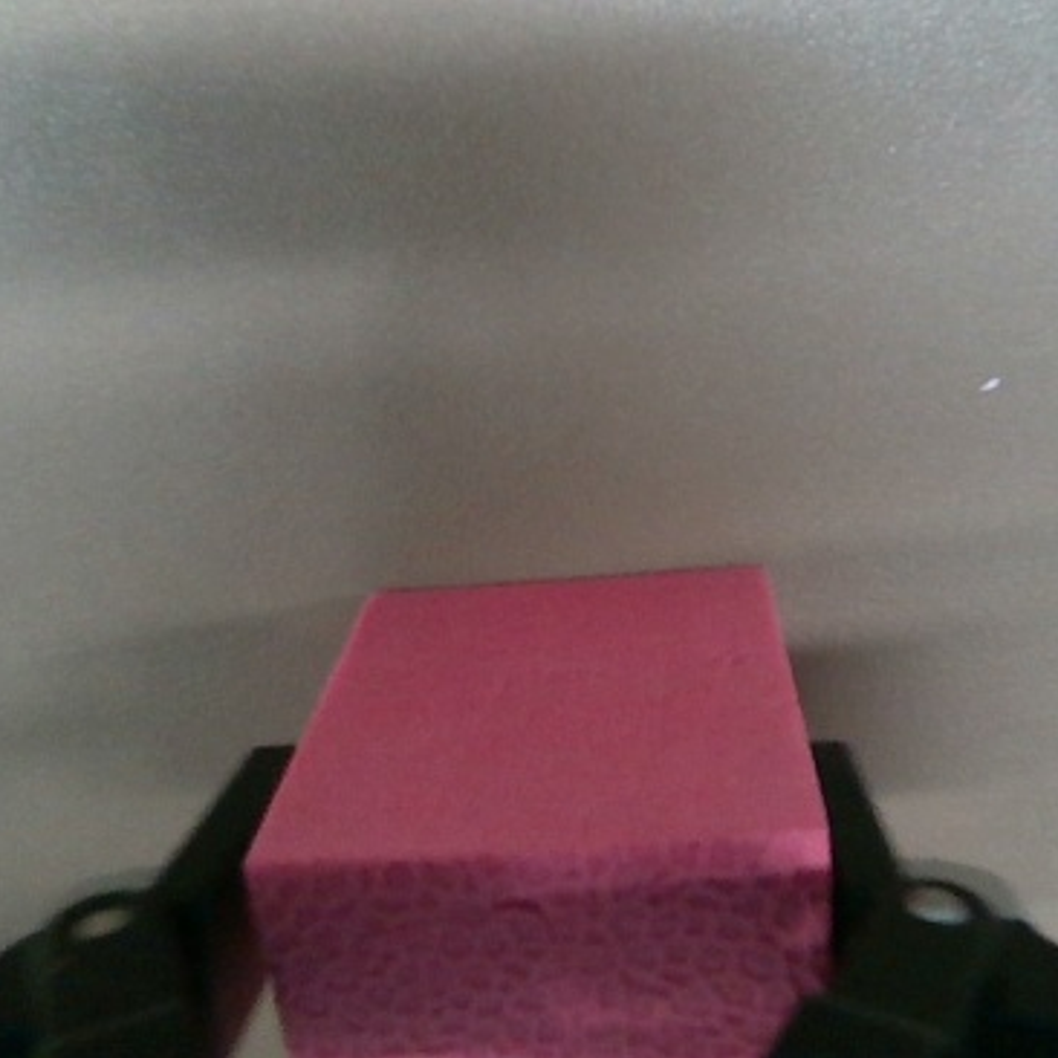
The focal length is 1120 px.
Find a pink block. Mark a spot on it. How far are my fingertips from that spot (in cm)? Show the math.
Where the fingertips would meet: at (552, 778), depth: about 16.4 cm
Pink block: at (544, 842), depth: about 11.0 cm
Ahead = object depth - fingertip depth = 11.0 - 16.4 = -5.4 cm
Right of the fingertips: about 0.3 cm
Down from the fingertips: about -1.3 cm
Total distance = sqrt(ahead^2 + right^2 + down^2) = sqrt((-5.4)^2 + 0.3^2 + (-1.3)^2) = 5.6 cm
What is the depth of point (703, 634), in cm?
14.6
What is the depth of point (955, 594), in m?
0.164
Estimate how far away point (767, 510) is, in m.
0.161
